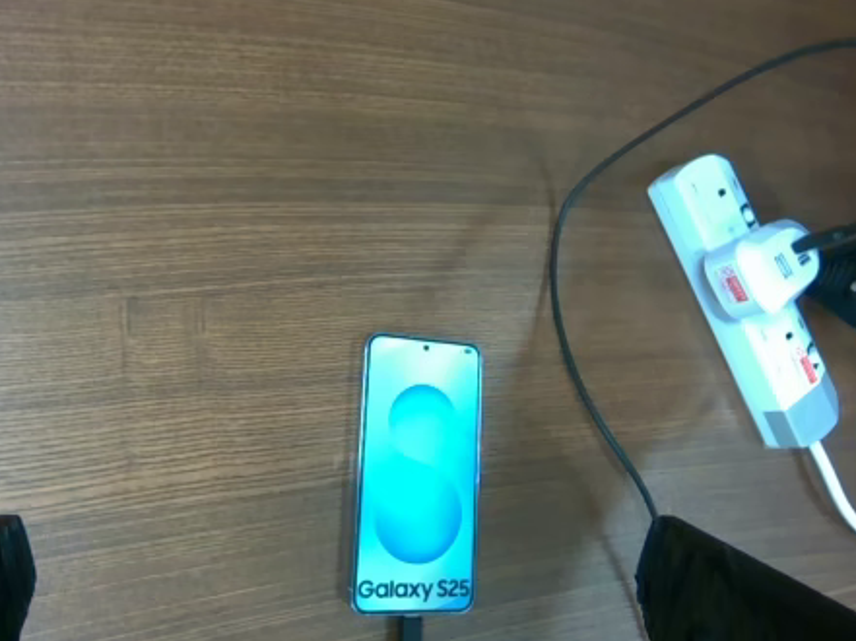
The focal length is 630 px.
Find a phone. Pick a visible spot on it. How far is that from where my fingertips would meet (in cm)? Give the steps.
Where the fingertips would meet: at (337, 549), depth ≈ 9.5 cm
Phone: at (416, 511), depth ≈ 33.7 cm
Forward = object depth − fingertip depth = 33.7 − 9.5 = 24.2 cm
Right of the fingertips ≈ 4.0 cm
Down from the fingertips ≈ 6.5 cm
Distance = √(forward² + right² + down²) = √(24.2² + 4.0² + 6.5²) = 25.4 cm
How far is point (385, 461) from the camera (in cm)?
33.6
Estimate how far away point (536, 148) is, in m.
0.409
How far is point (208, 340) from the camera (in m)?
0.322
